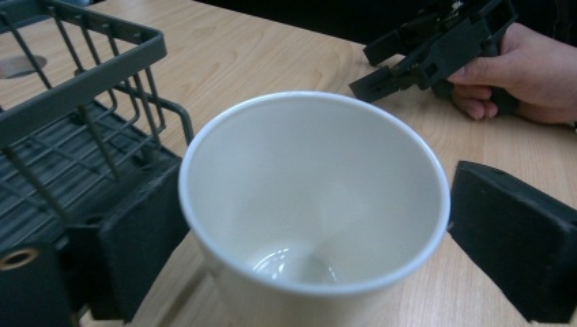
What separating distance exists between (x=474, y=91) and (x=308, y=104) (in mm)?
227

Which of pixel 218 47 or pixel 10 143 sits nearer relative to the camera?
pixel 10 143

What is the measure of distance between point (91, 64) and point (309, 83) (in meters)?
0.229

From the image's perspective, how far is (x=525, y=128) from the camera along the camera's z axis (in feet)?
0.907

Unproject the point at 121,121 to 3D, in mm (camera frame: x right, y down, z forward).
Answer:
(-111, -28, 195)

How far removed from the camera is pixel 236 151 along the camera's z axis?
0.095 m

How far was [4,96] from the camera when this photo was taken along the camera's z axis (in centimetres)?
26.5

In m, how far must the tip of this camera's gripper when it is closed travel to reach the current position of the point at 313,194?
0.014

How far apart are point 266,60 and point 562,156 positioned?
29.5 cm

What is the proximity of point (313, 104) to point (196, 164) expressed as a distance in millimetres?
53

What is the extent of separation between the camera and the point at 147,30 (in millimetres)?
133

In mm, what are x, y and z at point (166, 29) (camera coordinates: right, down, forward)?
(-154, -169, 370)

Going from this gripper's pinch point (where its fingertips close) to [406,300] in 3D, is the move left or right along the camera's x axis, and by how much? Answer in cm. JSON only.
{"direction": "right", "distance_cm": 5.5}

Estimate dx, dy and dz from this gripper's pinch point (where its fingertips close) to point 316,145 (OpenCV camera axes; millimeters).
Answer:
(2, -15, 9)

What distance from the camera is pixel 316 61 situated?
34.1 cm

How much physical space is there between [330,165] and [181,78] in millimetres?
235

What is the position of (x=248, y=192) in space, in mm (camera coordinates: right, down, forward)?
(-15, 11, 111)

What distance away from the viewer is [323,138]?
12.0cm

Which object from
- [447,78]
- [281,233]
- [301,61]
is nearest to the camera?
[281,233]

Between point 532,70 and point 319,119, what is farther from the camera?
point 532,70

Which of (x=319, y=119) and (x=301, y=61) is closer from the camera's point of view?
(x=319, y=119)

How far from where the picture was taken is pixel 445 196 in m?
0.072

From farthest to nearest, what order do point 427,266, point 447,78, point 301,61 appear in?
1. point 301,61
2. point 447,78
3. point 427,266

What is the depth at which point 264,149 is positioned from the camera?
108 mm

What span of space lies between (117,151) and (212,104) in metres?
0.107

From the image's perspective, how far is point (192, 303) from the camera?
152 millimetres

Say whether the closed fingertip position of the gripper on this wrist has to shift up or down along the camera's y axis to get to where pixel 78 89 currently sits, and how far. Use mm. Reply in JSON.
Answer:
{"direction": "up", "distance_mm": 34}
